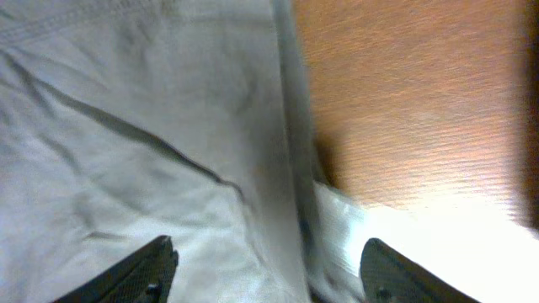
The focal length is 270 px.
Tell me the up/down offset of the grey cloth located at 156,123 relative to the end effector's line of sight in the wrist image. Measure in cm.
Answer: That's 1.5cm up, gripper frame.
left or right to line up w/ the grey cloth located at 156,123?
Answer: My answer: left.
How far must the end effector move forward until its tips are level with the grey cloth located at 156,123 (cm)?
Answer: Looks like 9.3cm.
